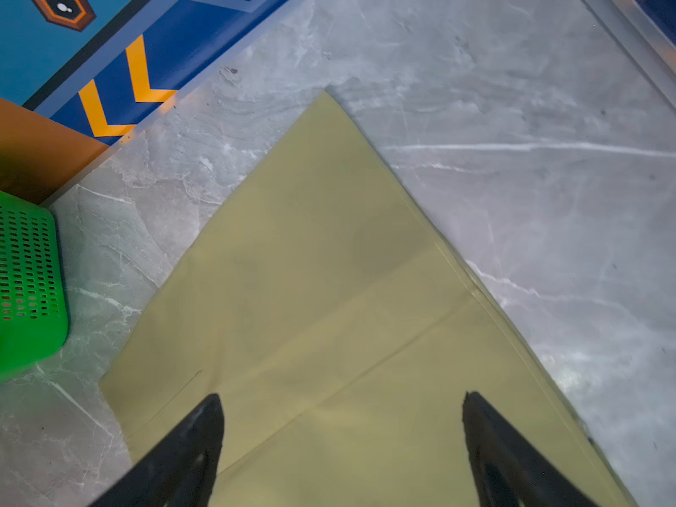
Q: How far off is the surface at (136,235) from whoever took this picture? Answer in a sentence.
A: It's roughly 36.2 cm from the lens.
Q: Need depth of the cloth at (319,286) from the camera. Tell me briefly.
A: 27.7 cm from the camera.
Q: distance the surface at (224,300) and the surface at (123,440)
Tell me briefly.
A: About 19.9 cm, straight-line.
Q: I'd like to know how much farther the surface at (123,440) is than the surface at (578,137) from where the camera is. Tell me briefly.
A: Around 11.7 cm deeper.
